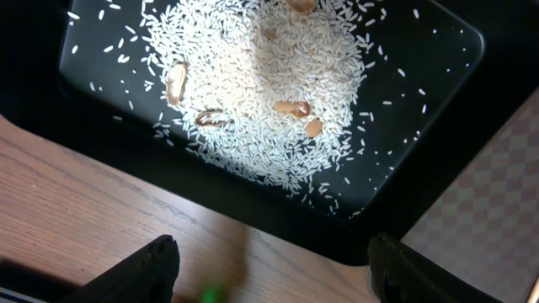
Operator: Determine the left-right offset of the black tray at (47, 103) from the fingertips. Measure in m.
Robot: It's 0.146 m to the left.
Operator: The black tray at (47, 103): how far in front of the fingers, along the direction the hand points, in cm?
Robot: The black tray at (47, 103) is 10.2 cm ahead.
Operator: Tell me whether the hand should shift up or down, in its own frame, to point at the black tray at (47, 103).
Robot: Go up.
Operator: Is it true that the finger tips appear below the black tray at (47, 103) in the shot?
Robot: Yes.
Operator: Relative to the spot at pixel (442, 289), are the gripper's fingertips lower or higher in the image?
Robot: The gripper's fingertips are higher in the image.
